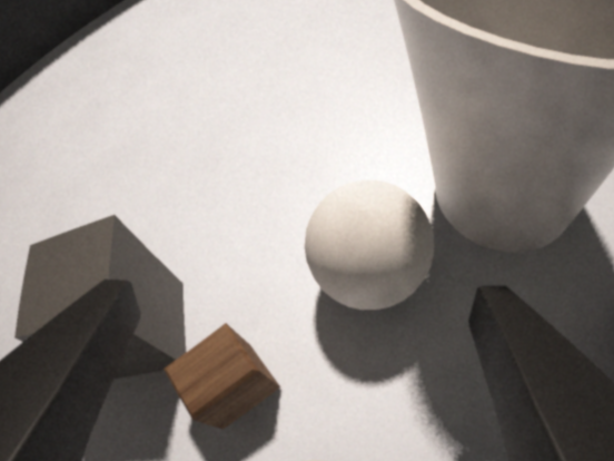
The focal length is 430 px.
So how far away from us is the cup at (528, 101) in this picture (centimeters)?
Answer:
7.9 centimeters
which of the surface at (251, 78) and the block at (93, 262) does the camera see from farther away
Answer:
the surface at (251, 78)
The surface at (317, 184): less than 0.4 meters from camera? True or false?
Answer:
true
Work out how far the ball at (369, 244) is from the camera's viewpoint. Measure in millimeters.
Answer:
118 millimeters
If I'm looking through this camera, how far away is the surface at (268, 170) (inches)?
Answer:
7.7 inches
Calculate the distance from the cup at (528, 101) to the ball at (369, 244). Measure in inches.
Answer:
2.3 inches
